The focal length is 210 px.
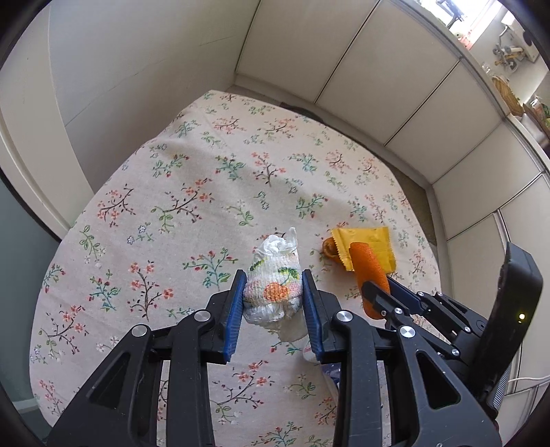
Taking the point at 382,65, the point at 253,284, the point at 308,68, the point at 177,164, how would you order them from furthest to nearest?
the point at 308,68 → the point at 382,65 → the point at 177,164 → the point at 253,284

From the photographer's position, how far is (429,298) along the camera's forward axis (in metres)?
0.150

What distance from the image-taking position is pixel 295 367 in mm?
191

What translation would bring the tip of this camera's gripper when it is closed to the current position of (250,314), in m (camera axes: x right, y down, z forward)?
(-0.012, 0.009, -0.033)

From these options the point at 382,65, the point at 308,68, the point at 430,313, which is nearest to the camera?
the point at 430,313

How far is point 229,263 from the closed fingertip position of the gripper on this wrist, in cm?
10.2

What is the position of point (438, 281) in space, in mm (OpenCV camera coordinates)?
(342, 118, 334)

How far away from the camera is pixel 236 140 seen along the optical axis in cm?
29.4

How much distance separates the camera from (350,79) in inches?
26.74

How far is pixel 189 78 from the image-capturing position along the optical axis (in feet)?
1.569

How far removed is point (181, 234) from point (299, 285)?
16.2 centimetres

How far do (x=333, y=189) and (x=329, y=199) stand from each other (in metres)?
0.026

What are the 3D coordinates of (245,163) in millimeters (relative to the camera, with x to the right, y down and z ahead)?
(-39, -81, 270)

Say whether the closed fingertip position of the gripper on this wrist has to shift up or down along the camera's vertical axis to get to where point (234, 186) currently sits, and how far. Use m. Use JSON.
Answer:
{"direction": "up", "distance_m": 0.082}

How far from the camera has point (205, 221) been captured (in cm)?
23.2

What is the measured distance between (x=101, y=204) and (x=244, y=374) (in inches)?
9.81

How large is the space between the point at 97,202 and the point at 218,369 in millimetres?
234

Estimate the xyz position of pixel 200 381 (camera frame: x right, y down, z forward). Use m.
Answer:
(-0.021, 0.045, 0.046)

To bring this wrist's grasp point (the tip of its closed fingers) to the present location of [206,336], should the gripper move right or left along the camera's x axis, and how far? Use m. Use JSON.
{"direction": "left", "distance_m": 0.025}

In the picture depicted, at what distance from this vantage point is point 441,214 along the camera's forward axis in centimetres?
85.3

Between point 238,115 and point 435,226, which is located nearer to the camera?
point 238,115

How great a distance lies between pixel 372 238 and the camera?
277 millimetres

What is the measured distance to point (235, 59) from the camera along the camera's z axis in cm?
68.0

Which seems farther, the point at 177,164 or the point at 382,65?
the point at 382,65

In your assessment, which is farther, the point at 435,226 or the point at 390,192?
the point at 435,226

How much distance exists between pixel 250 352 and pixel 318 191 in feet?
0.751

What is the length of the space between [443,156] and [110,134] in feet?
4.308
